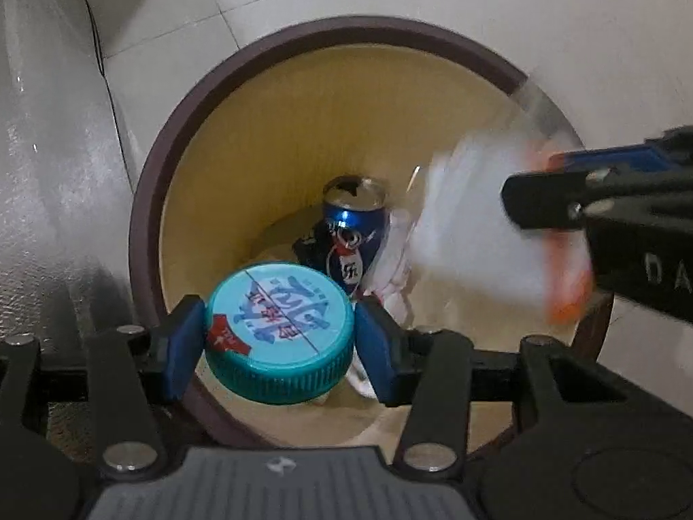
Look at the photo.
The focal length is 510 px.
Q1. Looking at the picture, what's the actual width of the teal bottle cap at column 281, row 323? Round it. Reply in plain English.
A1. About 4 cm across.

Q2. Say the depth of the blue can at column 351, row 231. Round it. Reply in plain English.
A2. That's 42 cm.

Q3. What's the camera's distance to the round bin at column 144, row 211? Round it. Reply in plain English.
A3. Looks like 23 cm.

